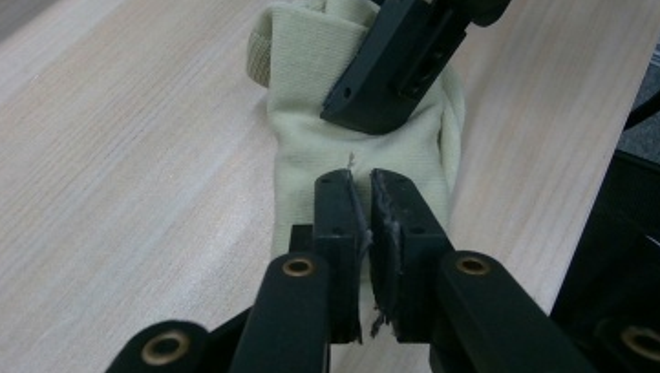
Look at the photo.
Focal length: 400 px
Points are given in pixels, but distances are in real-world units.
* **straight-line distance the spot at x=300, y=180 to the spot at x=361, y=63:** 3.3 cm.
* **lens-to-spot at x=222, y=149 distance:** 13.6 cm.
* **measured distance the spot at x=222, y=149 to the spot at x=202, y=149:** 0.7 cm.
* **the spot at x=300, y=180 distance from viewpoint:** 10.4 cm.
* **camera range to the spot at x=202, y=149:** 13.6 cm.
